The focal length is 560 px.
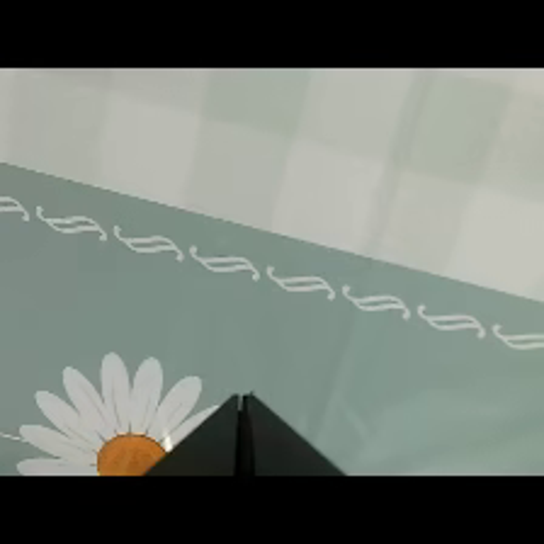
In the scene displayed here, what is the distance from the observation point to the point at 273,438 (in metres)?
0.154

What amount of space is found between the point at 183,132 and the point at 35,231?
83 mm

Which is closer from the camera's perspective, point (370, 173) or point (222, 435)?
point (222, 435)

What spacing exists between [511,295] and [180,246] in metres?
0.153

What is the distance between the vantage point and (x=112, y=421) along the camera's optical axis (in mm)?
291

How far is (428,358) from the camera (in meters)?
0.269

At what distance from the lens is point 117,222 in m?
0.253

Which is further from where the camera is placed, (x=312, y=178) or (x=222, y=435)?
(x=312, y=178)

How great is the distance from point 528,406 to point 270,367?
0.419ft

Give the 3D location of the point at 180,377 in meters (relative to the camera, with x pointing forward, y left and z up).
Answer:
(0.279, 0.028, -0.038)

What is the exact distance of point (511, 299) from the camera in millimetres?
256

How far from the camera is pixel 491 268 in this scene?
25.2 centimetres

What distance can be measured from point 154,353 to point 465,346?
0.150m

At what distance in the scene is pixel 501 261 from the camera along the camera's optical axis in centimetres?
25.1

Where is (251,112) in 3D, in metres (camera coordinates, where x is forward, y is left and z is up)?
(0.234, -0.006, 0.080)

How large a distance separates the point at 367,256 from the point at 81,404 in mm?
162

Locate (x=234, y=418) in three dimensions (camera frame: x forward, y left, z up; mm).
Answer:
(170, 1, -36)

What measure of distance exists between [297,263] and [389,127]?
7.0cm

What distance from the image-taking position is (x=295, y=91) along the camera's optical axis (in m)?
0.231

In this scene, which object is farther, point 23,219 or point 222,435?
point 23,219

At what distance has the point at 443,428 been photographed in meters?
0.281
